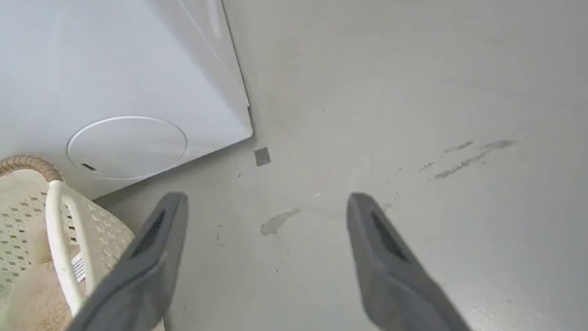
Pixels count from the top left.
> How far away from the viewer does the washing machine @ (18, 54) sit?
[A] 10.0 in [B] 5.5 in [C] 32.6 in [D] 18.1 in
A
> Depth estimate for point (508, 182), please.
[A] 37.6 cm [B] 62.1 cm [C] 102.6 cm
A
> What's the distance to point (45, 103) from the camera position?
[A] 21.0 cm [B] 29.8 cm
B
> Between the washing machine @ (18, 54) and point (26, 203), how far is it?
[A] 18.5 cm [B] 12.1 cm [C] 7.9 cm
A
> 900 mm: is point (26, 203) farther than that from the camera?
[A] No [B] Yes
A
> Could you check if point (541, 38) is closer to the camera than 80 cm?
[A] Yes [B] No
A
